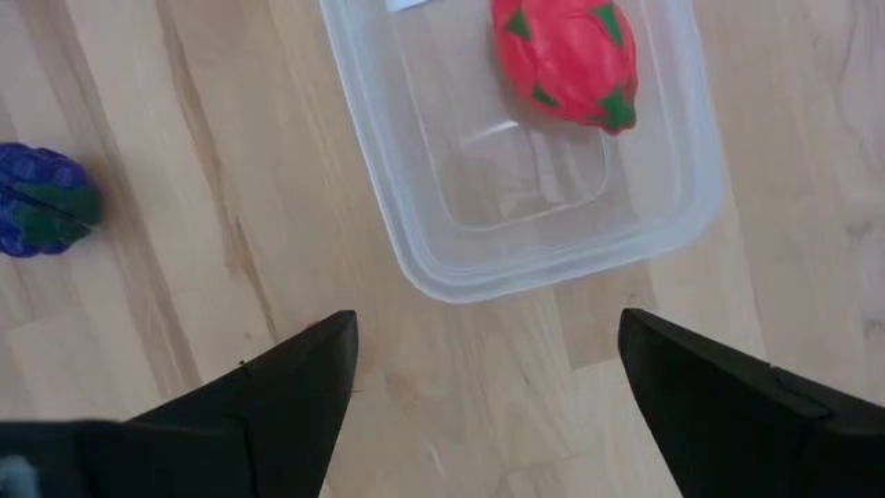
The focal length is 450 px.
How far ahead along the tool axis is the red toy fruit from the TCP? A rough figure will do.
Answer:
approx. 0.08 meters
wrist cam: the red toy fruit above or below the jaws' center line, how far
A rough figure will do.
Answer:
0.07 meters up
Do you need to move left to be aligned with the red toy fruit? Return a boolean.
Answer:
false
